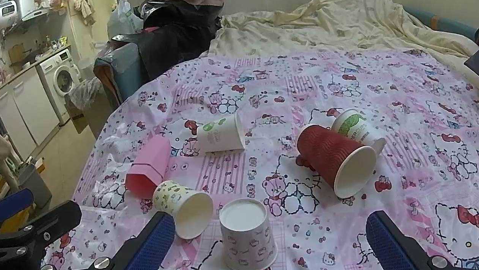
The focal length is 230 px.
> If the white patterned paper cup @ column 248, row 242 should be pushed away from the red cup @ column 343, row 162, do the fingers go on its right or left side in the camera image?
right
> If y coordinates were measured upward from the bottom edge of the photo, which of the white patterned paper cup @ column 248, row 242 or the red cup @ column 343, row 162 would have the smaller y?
the white patterned paper cup
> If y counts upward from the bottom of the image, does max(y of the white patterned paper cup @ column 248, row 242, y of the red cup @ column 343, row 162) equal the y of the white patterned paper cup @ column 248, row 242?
no
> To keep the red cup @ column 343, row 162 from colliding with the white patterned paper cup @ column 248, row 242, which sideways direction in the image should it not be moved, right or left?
left
